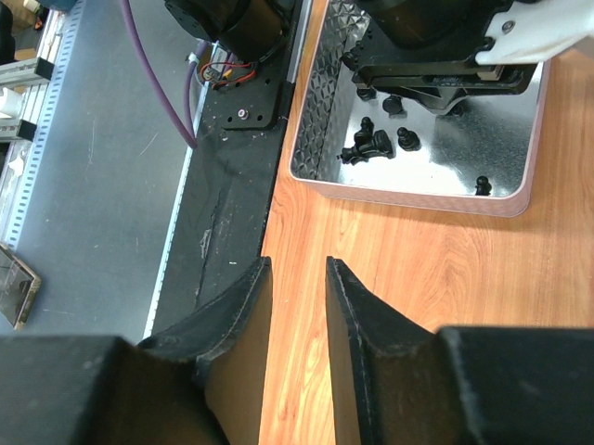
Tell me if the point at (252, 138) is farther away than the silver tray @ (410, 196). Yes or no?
Yes.

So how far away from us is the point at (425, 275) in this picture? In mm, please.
Roughly 300 millimeters.

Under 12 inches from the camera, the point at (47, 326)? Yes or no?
No.

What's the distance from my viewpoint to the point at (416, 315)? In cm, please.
Roughly 29.8 centimeters.

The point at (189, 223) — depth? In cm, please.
Roughly 43.2 centimeters.

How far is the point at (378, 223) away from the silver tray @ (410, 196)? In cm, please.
Roughly 5.5 centimeters.

